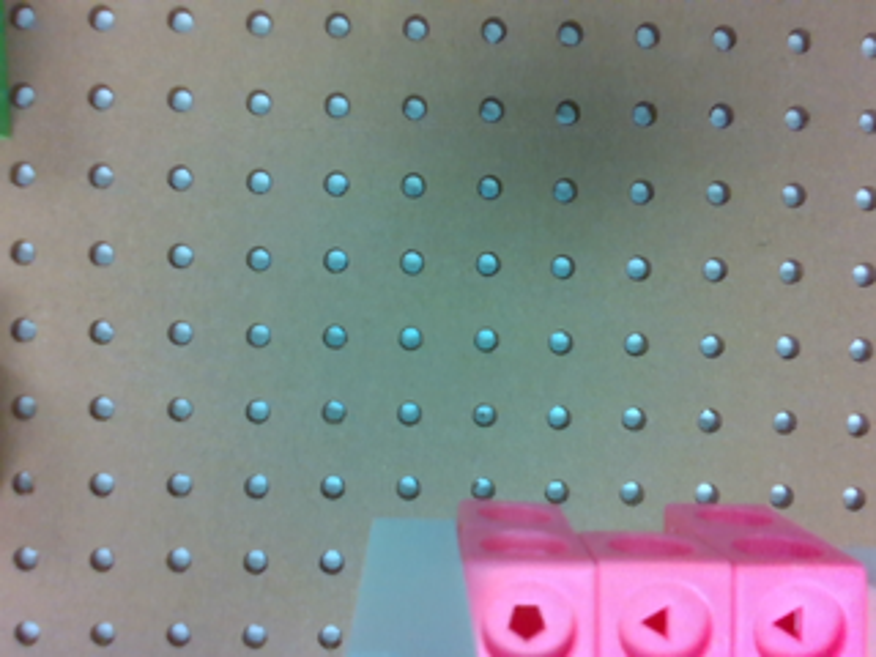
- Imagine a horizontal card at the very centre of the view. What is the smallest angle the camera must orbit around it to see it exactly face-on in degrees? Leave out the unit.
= 3
